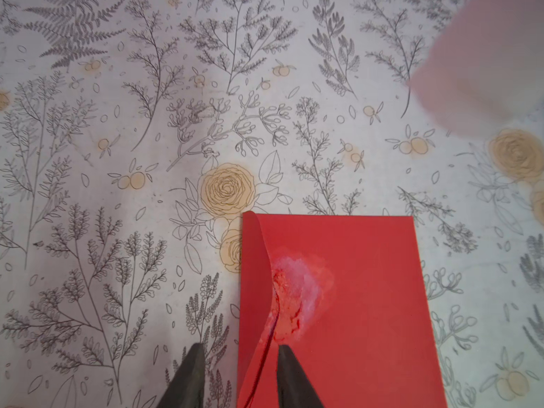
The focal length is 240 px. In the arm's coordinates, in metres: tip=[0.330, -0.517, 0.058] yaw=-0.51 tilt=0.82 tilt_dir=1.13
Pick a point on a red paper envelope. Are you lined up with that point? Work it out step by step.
Red paper envelope: at (333, 293)
Where the gripper would land if lowered vertically: (250, 343)
Offset right in the image ≈ 0.047 m
Offset up in the image ≈ 0.023 m
Image right, in the arm's axes = (cos(yaw), sin(yaw)) = (cos(-0.51), sin(-0.51)) = (0.873, -0.488)
Image up, in the arm's axes = (-sin(yaw), cos(yaw)) = (0.488, 0.873)
Move = offset right × image right + offset up × image up = 0.047 × (0.873, -0.488) + 0.023 × (0.488, 0.873) = (0.052, -0.003) m
New position = tip + move = (0.330, -0.517) + (0.052, -0.003) = (0.382, -0.520) m
Length of the move = √(0.052² + (-0.003)²) = 0.052 m
Lined up (within 0.02 m)? 0.052 ≥ 0.02, so no
